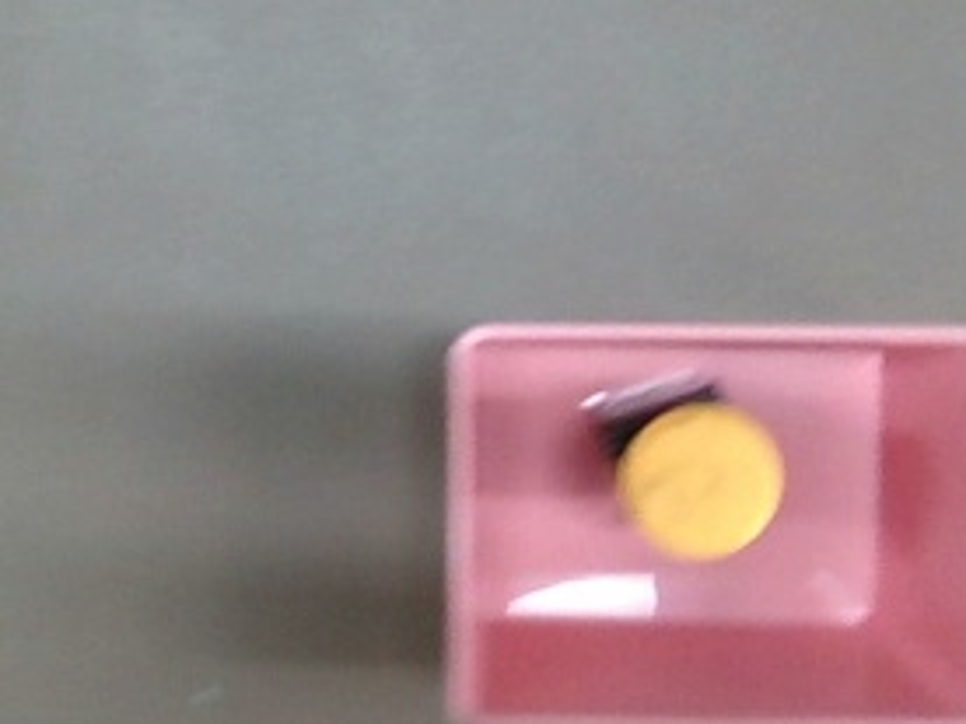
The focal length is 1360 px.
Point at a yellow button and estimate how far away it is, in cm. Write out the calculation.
Position in the image: (698, 473)
Edges: (647, 535), (758, 423)
Size in the image = sqrt((758 - 647)^2 + (535 - 423)^2) = 158 px
Real size ≈ 4.0 cm
Distance = focal length * real size / size in the image = 1360 * 4.0 / 158 = 34.4 cm
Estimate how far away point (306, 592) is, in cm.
43.2
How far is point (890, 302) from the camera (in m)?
0.420
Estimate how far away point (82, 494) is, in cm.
43.3
